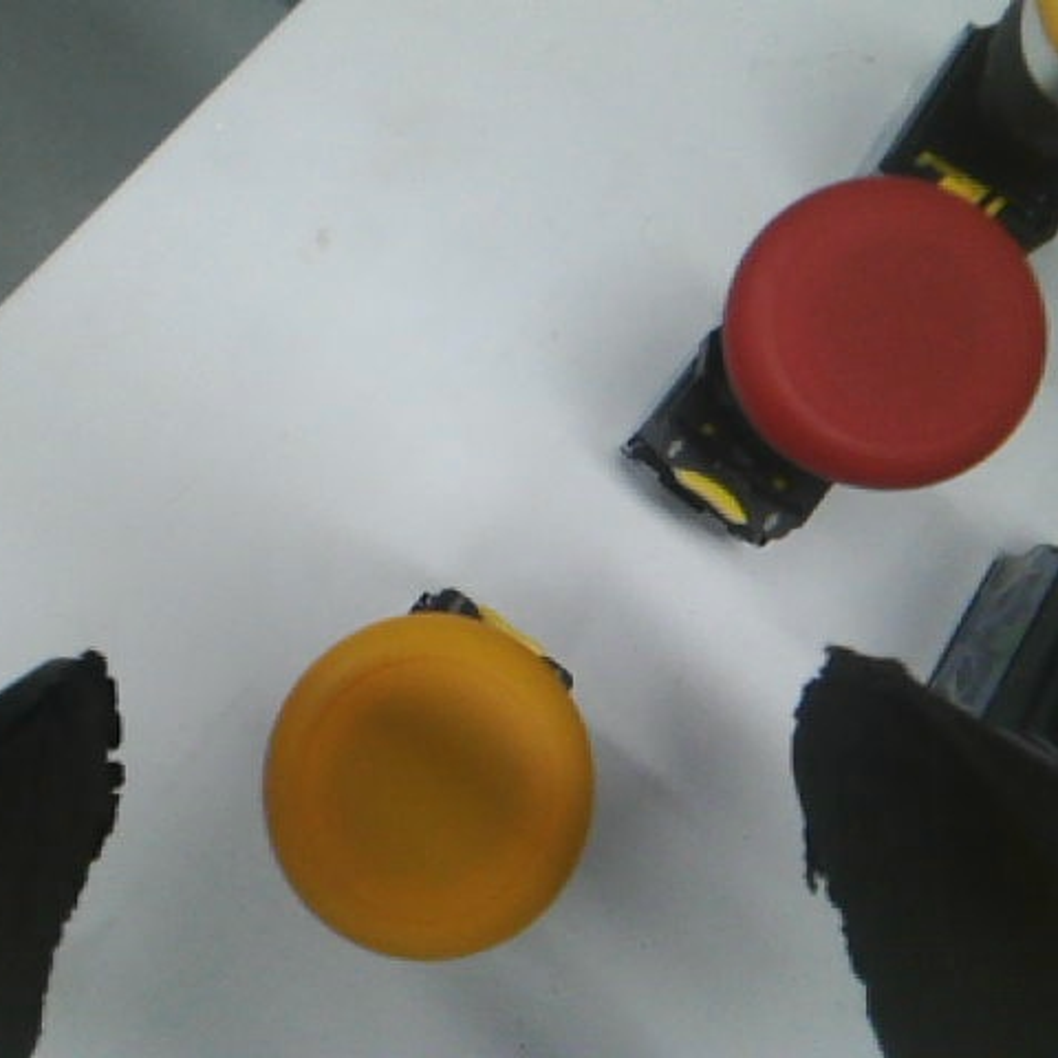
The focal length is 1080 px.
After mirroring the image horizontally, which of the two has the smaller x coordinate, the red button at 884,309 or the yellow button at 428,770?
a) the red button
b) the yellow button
a

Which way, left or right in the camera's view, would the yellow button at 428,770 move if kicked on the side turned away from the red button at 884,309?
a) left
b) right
b

